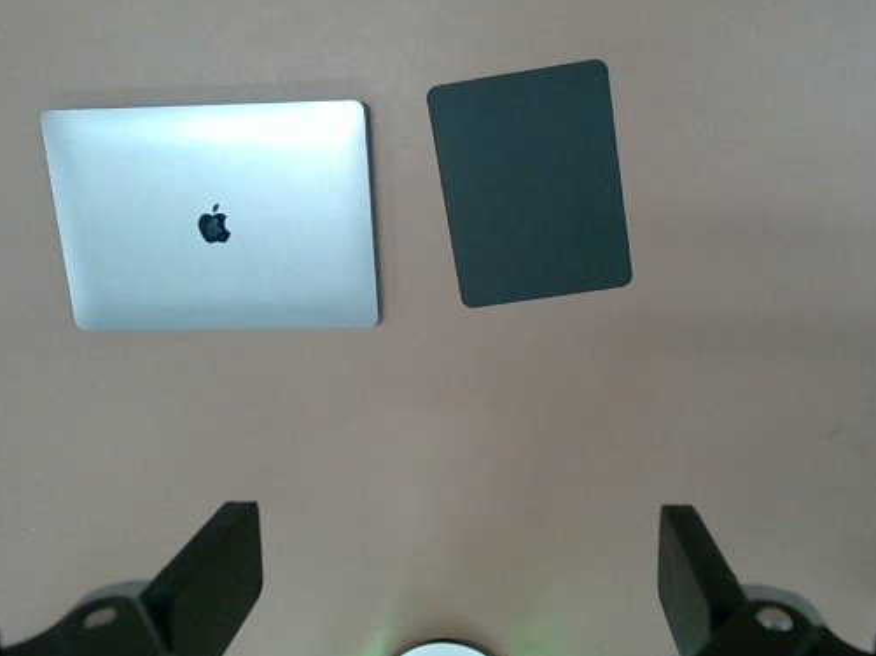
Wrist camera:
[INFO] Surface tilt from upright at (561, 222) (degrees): 89
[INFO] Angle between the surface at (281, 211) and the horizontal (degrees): 0
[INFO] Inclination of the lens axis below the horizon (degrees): 72
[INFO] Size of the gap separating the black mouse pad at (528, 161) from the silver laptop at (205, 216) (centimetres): 6
